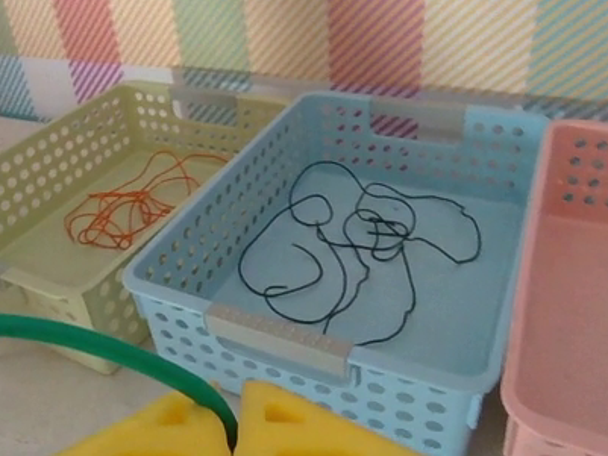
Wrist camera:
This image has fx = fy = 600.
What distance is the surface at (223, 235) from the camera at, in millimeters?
449mm
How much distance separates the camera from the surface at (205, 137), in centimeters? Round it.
60cm
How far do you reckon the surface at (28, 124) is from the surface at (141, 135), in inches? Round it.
9in
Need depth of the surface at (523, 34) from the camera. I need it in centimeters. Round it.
50cm
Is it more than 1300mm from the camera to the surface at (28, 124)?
no
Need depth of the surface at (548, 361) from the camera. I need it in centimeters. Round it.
39cm
